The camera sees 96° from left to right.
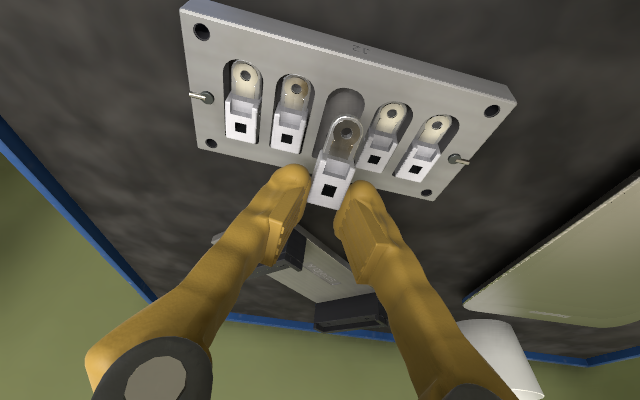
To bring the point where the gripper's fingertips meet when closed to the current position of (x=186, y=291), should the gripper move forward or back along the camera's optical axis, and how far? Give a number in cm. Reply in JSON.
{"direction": "back", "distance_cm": 6.9}

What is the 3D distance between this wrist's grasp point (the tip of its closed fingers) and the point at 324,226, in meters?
0.104

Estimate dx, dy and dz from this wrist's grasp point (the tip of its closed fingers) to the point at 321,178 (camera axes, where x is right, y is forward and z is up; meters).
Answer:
(-0.001, -0.014, 0.009)

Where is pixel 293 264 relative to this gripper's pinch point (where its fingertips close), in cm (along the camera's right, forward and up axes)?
(-2.1, 7.7, -4.8)

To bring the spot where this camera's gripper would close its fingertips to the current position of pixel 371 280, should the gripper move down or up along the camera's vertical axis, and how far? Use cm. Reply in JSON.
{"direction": "down", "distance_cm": 3.1}

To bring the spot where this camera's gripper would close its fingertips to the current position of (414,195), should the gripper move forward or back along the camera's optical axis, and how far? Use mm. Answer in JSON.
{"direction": "forward", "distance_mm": 39}

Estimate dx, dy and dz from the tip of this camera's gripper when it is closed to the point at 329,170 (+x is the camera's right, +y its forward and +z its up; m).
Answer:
(0.003, -0.013, 0.012)

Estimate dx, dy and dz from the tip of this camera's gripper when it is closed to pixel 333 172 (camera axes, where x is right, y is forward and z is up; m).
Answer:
(0.004, -0.012, 0.011)

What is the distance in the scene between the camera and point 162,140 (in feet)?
0.593

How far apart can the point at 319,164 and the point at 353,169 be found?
14 millimetres

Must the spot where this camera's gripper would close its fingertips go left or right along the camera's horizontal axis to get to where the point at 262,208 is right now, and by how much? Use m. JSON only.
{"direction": "left", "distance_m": 0.022}

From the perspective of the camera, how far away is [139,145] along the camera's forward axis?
18.6cm

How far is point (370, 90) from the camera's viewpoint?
126mm

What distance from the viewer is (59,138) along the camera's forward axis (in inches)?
7.38

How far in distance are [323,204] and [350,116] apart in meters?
0.039

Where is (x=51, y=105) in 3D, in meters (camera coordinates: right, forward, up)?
(-0.157, 0.168, 0.055)

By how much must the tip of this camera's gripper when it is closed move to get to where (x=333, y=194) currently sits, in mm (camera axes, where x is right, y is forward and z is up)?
(5, -9, 2)

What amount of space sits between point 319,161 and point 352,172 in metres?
0.015

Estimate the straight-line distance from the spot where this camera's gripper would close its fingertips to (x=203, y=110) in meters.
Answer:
0.074

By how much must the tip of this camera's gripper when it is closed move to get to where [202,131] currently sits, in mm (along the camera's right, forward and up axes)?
(-64, 16, 36)
